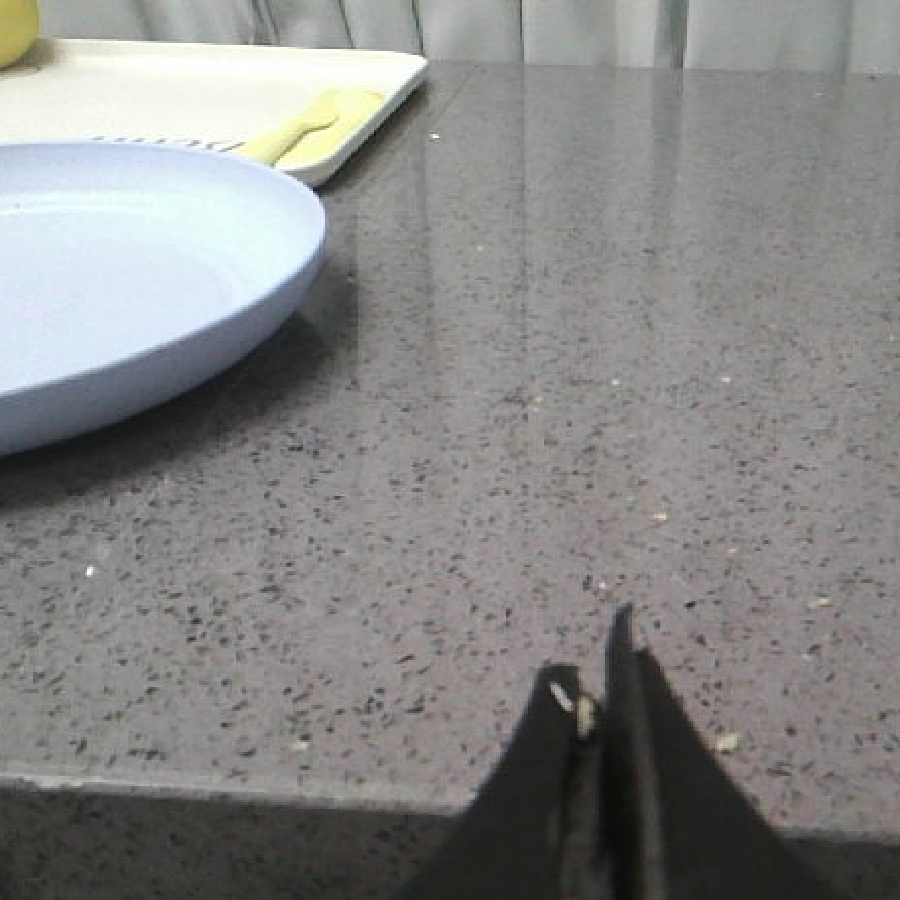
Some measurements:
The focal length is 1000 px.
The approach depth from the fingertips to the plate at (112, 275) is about 26.1 centimetres.
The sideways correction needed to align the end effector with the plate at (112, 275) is 17.2 centimetres to the left.
